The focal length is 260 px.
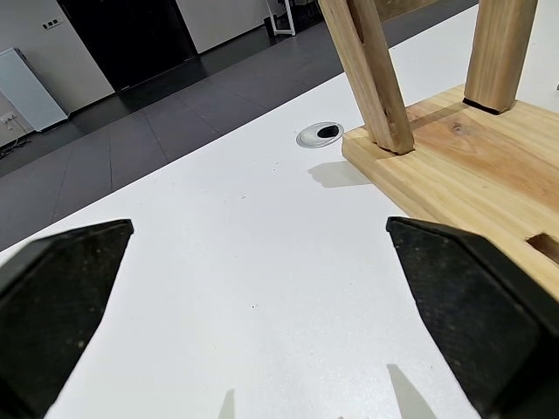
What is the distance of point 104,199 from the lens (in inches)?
16.55

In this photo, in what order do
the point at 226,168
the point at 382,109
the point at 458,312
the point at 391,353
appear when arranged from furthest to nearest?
the point at 226,168 > the point at 382,109 > the point at 391,353 > the point at 458,312

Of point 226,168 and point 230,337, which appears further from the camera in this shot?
point 226,168

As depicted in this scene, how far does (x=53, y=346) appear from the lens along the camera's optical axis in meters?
0.062

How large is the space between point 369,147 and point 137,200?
326 millimetres

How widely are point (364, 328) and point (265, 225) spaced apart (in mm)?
138

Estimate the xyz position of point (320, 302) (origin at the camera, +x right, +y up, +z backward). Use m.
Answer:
(0.032, -0.060, -0.190)

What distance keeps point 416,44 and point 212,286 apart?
0.629 meters

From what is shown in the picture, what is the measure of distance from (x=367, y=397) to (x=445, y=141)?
22.0 cm

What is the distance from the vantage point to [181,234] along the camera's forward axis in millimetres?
302

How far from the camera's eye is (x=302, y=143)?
1.219ft

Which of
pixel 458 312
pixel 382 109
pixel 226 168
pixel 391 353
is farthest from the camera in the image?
pixel 226 168

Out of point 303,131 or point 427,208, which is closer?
point 427,208

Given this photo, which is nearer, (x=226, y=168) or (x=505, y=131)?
(x=505, y=131)

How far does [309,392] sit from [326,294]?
0.063 m

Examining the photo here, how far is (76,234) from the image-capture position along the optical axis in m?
0.071

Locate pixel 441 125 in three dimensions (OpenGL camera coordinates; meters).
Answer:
(0.162, 0.093, -0.260)

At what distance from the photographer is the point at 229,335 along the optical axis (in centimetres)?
19.2

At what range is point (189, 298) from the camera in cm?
22.9

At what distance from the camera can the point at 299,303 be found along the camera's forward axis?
19.4 cm

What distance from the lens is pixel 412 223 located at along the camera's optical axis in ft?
0.273

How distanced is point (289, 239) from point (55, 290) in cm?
19.4

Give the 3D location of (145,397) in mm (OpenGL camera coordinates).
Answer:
(-87, -119, -177)
